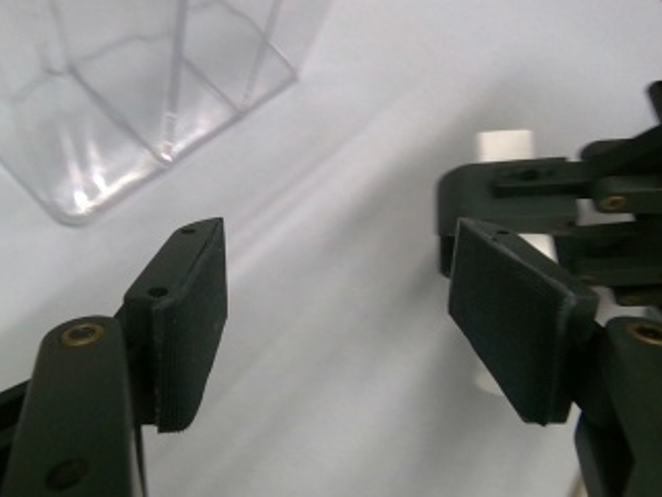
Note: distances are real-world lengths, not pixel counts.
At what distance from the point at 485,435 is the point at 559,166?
0.11 meters

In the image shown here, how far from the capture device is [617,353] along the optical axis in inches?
2.64

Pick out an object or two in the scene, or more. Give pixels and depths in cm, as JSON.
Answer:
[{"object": "tube", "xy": [505, 145], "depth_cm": 17.0}]

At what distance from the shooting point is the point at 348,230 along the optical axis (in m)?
0.19

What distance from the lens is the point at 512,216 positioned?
5.41 inches

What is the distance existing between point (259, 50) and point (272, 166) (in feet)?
0.15

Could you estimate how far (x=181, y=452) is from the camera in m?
0.14

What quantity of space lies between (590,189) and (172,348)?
12.2 cm

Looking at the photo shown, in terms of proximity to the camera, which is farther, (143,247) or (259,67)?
(259,67)

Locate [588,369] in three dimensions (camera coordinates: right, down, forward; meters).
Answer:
(0.042, 0.020, 0.076)

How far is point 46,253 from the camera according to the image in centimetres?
14.5

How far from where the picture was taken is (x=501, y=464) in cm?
18.1

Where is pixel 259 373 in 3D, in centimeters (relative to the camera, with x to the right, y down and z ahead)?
(-2.5, 4.4, 15.8)

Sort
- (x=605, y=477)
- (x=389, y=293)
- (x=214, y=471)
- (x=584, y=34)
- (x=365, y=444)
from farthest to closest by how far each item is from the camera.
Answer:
1. (x=584, y=34)
2. (x=389, y=293)
3. (x=365, y=444)
4. (x=214, y=471)
5. (x=605, y=477)

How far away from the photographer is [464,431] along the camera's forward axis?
0.591 feet

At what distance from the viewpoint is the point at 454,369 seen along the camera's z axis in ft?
0.62

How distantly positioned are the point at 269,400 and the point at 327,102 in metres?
0.14

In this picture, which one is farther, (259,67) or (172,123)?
(259,67)
